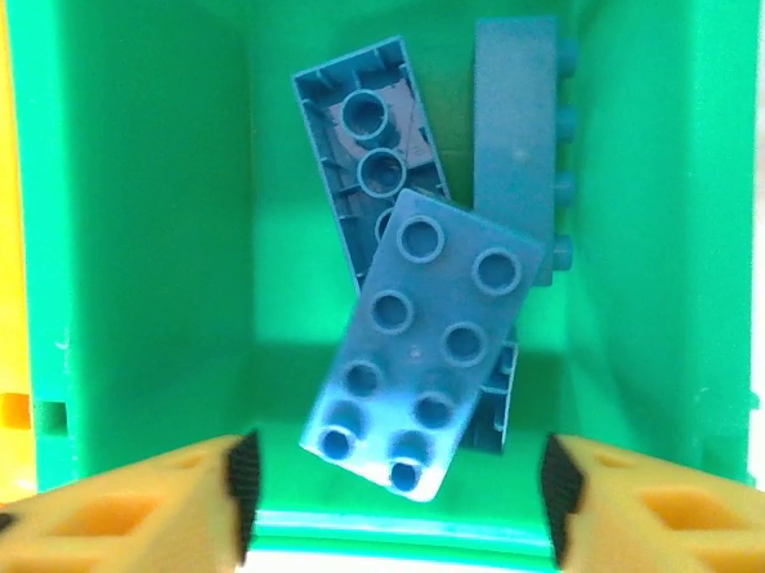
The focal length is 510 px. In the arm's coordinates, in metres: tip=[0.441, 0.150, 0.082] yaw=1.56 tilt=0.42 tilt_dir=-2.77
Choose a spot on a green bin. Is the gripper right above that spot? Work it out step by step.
Green bin: at (153, 213)
Spot straight below the gripper: (411, 429)
Error right in the image ≈ -0.056 m
Error up in the image ≈ 0.046 m
Image right, in the arm's axes = (cos(yaw), sin(yaw)) = (cos(1.56), sin(1.56)) = (0.011, 1.000)
Image up, in the arm's axes = (-sin(yaw), cos(yaw)) = (-1.000, 0.011)
Move = error right * image right + error up * image up = -0.056 * (0.011, 1.000) + 0.046 * (-1.000, 0.011) = (-0.047, -0.055) m
Target = tip + move = (0.441, 0.150) + (-0.047, -0.055) = (0.394, 0.095) m
Length of the move = sqrt((-0.047)^2 + (-0.055)^2) = 0.072 m
Lined up (within 0.02 m)? 0.072 >= 0.02, so no
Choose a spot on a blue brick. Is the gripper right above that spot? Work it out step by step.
Blue brick: at (416, 343)
Spot straight below the gripper: (411, 429)
Error right in the image ≈ 0.001 m
Error up in the image ≈ 0.018 m
Image right, in the arm's axes = (cos(yaw), sin(yaw)) = (cos(1.56), sin(1.56)) = (0.011, 1.000)
Image up, in the arm's axes = (-sin(yaw), cos(yaw)) = (-1.000, 0.011)
Move = error right * image right + error up * image up = 0.001 * (0.011, 1.000) + 0.018 * (-1.000, 0.011) = (-0.018, 0.001) m
Target = tip + move = (0.441, 0.150) + (-0.018, 0.001) = (0.423, 0.151) m
Length of the move = sqrt((-0.018)^2 + 0.001^2) = 0.018 m
Lined up (within 0.02 m)? 0.018 < 0.02, so yes
